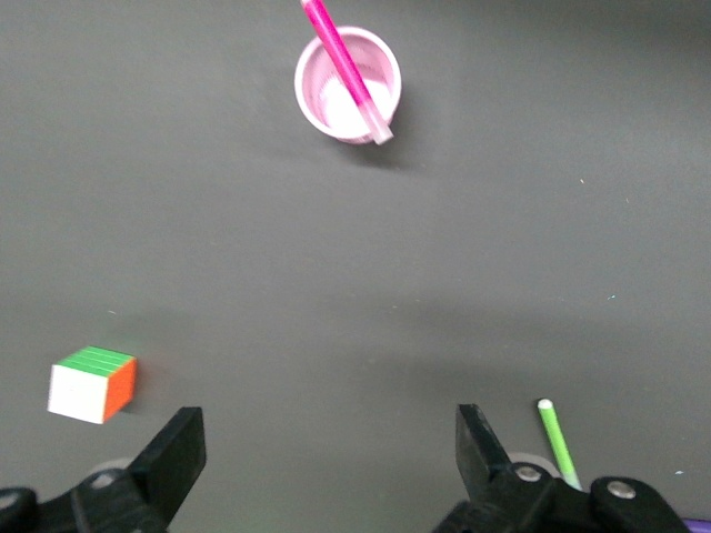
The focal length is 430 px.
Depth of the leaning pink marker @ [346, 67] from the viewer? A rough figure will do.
339 millimeters
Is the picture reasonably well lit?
Yes, with soft shadows.
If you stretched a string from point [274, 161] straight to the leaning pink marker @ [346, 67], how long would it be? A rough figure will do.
158 millimeters
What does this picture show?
A grey surface seen from above with a pink marker leaning in a light pink cup, a puzzle cube, a green marker, part of something purple at the edge, and two black gripper parts at the bottom.
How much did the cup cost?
The photo can't tell me what the cup cost.
